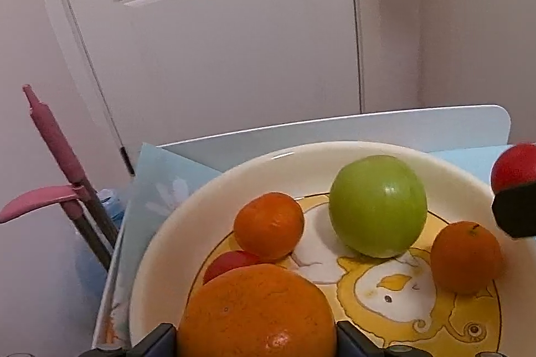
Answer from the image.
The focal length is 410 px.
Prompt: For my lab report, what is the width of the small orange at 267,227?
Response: 3.4 centimetres.

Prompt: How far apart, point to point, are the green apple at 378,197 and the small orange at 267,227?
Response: 5.8 centimetres.

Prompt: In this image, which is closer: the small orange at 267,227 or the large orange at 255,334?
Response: The large orange.

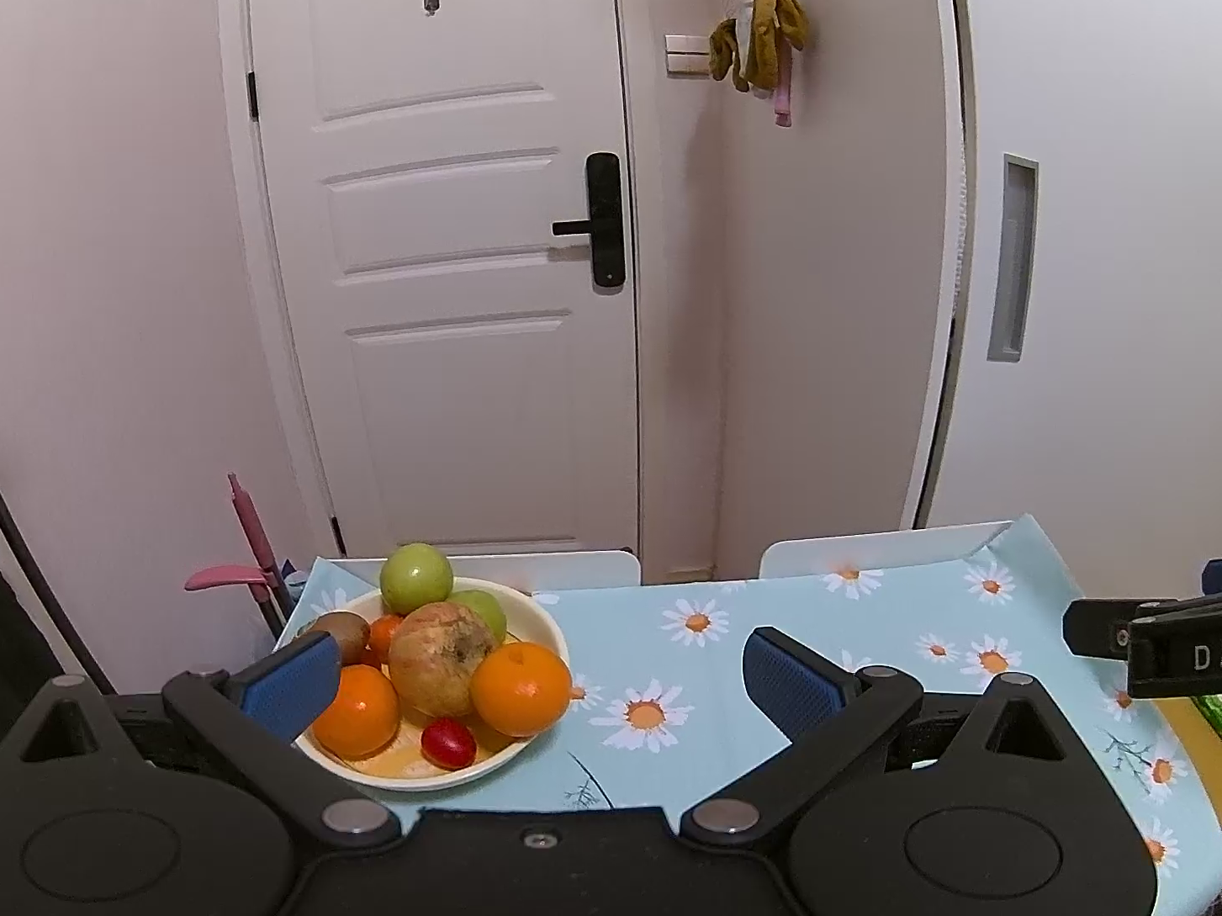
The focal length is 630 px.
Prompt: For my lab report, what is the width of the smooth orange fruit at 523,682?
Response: 5.5 centimetres.

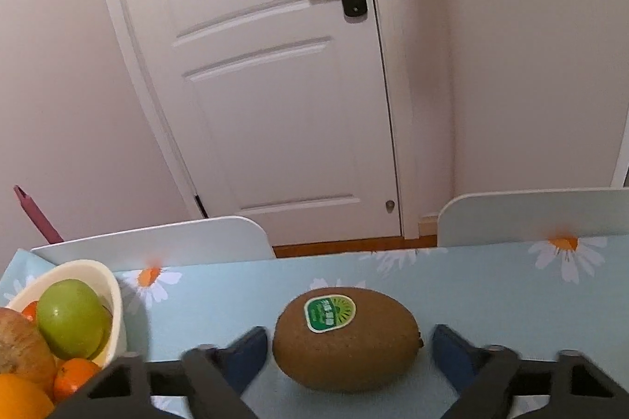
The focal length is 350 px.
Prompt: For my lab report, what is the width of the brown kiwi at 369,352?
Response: 4.3 centimetres.

